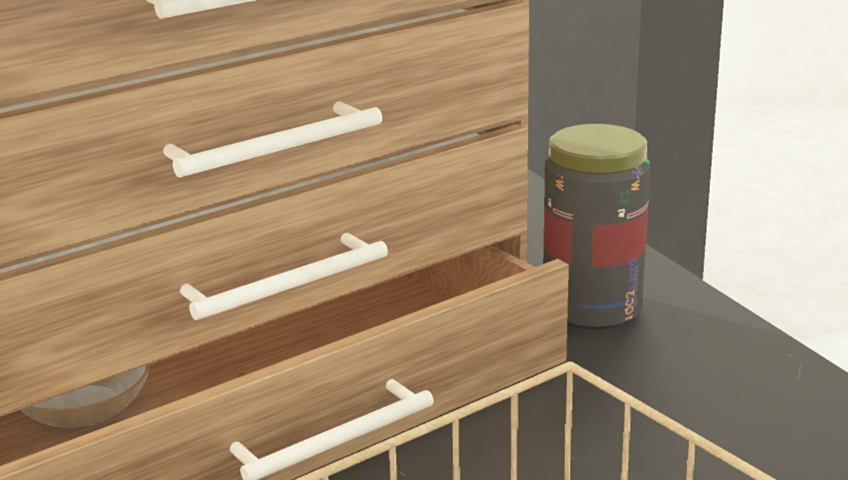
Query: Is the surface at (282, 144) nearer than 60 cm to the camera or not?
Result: no
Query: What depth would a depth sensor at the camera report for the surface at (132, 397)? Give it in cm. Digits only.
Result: 89.4
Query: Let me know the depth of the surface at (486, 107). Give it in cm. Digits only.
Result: 89.8
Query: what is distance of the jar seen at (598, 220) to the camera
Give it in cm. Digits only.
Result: 98.4
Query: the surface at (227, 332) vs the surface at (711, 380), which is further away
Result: surface at (711, 380)
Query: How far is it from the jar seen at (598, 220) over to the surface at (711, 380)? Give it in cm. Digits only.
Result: 14.9
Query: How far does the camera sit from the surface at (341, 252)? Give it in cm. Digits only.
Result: 86.1
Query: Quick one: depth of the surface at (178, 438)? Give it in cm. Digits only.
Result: 77.0
